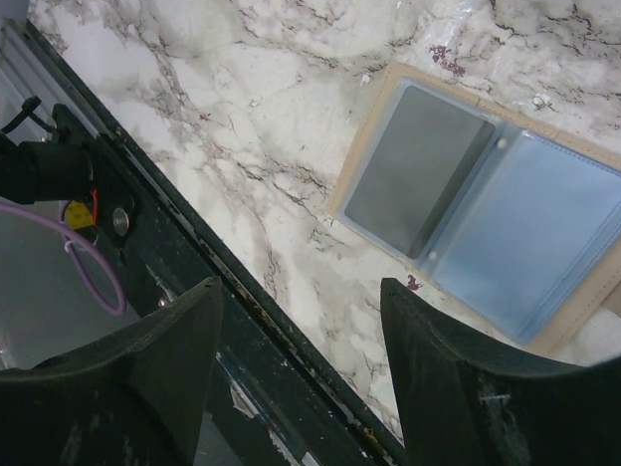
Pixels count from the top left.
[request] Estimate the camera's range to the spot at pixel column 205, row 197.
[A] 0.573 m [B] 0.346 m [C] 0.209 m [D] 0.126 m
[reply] [B]
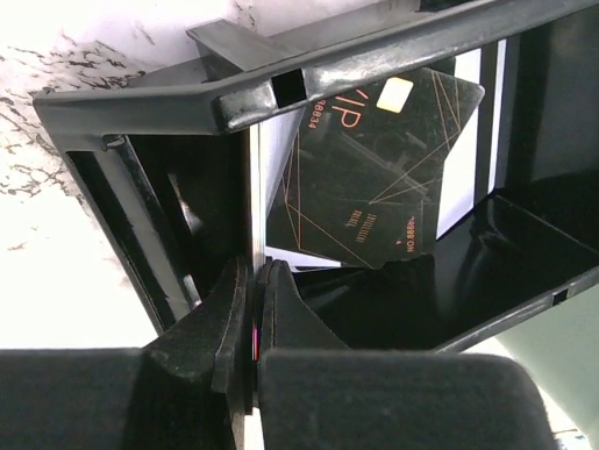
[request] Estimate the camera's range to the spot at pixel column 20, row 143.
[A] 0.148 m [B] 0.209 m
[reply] [A]
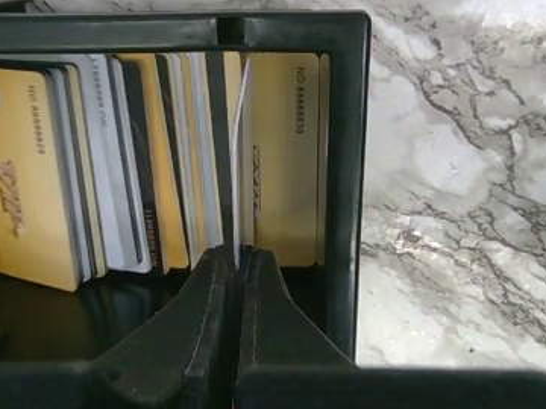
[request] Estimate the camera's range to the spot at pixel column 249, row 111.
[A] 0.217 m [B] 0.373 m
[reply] [A]
